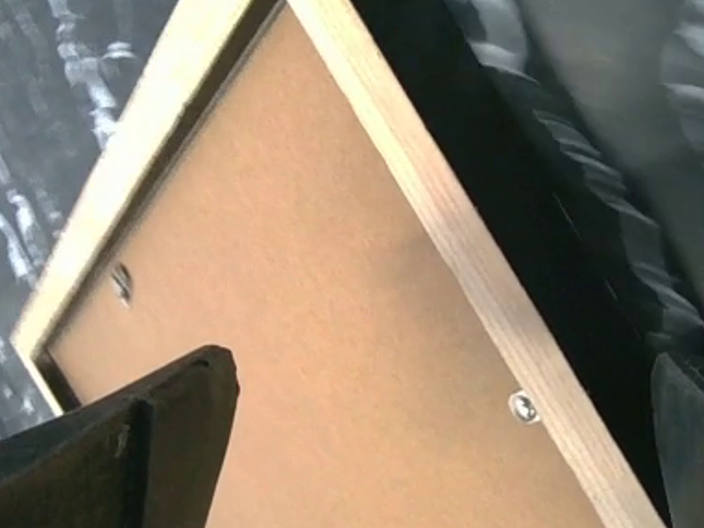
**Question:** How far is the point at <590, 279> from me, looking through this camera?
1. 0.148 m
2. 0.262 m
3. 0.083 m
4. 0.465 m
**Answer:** 1.

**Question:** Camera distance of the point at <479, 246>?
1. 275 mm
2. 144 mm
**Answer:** 2.

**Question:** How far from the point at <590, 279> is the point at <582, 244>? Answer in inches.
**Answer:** 0.3 in.

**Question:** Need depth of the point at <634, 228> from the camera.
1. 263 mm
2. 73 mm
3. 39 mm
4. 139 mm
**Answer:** 4.

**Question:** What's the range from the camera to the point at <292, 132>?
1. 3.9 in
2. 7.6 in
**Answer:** 2.

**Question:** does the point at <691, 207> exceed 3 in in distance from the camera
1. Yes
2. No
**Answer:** 1.

